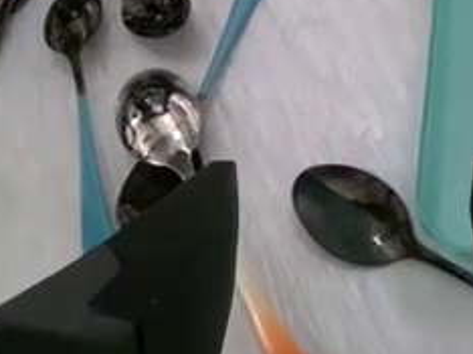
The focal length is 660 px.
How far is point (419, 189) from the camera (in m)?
0.29
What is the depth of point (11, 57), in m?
0.37
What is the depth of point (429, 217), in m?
0.29
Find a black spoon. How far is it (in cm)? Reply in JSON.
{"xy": [360, 213], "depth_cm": 27.6}
